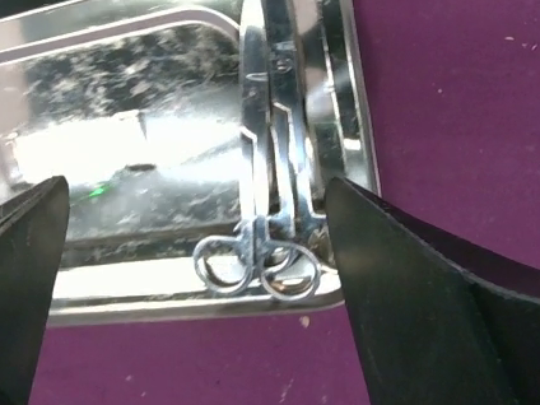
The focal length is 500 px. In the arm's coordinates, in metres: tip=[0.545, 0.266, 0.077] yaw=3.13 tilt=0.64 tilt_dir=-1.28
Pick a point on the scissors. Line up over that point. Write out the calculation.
Scissors: at (257, 250)
Where the gripper would land: (229, 136)
Error right in the image ≈ 0.013 m
Error up in the image ≈ -0.052 m
Image right, in the arm's axes = (cos(yaw), sin(yaw)) = (cos(3.13), sin(3.13)) = (-1.000, 0.012)
Image up, in the arm's axes = (-sin(yaw), cos(yaw)) = (-0.012, -1.000)
Move = error right × image right + error up × image up = 0.013 × (-1.000, 0.012) + (-0.052) × (-0.012, -1.000) = (-0.012, 0.052) m
Target = tip + move = (0.545, 0.266) + (-0.012, 0.052) = (0.533, 0.318) m
Distance to move = √((-0.012)² + 0.052²) = 0.053 m
Lined up before moving (within 0.02 m)? 0.053 ≥ 0.02, so no
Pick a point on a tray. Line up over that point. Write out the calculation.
Tray: at (77, 57)
Where the gripper would land: (229, 136)
Error right in the image ≈ -0.063 m
Error up in the image ≈ 0.030 m
Image right, in the arm's axes = (cos(yaw), sin(yaw)) = (cos(3.13), sin(3.13)) = (-1.000, 0.012)
Image up, in the arm's axes = (-sin(yaw), cos(yaw)) = (-0.012, -1.000)
Move = error right × image right + error up × image up = -0.063 × (-1.000, 0.012) + 0.030 × (-0.012, -1.000) = (0.063, -0.031) m
Target = tip + move = (0.545, 0.266) + (0.063, -0.031) = (0.608, 0.235) m
Distance to move = √(0.063² + (-0.031)²) = 0.070 m
Lined up before moving (within 0.02 m)? 0.070 ≥ 0.02, so no
